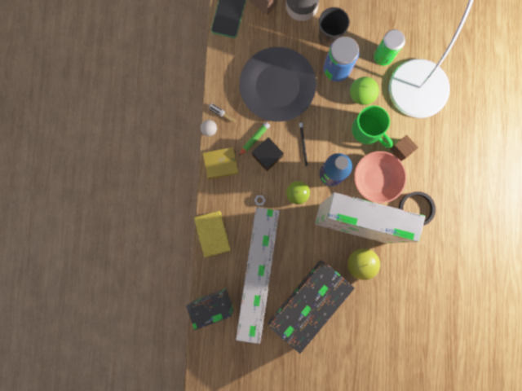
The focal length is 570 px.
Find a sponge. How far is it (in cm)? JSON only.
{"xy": [212, 234], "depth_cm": 146.1}
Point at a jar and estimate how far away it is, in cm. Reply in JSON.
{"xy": [341, 59], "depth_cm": 138.7}
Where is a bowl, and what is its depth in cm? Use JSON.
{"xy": [380, 177], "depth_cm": 150.7}
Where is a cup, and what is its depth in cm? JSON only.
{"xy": [332, 25], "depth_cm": 153.0}
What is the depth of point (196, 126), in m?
2.326
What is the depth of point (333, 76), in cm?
149.9
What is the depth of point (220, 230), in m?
1.462
